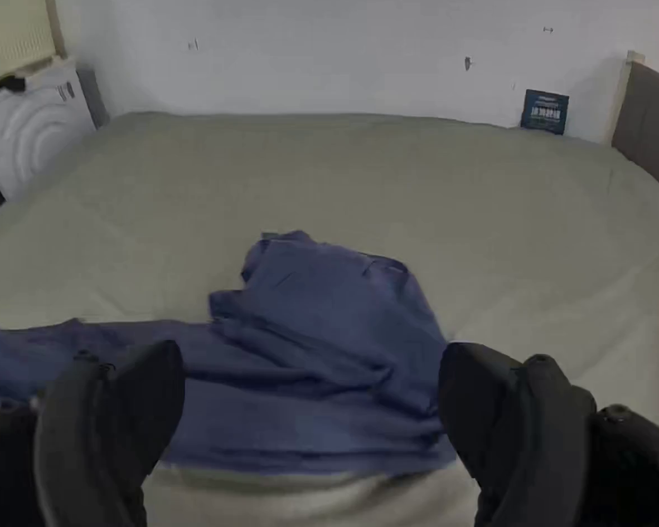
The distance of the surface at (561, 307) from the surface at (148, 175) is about 91.2 centimeters.
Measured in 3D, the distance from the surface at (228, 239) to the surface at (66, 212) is 48.5 centimeters.
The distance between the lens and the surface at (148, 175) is 69.9 centimeters.
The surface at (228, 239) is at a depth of 52.9 centimeters.
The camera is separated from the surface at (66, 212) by 59.9 centimeters.
